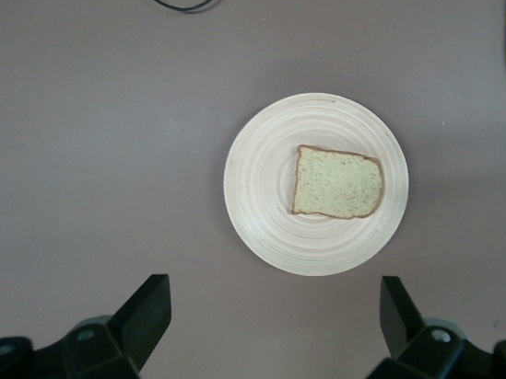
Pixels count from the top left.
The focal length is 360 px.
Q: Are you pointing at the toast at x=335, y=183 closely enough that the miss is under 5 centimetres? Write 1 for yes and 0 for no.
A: 0
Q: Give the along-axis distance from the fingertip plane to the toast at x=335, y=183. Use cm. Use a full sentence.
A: Along where the gripper points, the separation between its tips and the toast at x=335, y=183 is 43.1 centimetres.
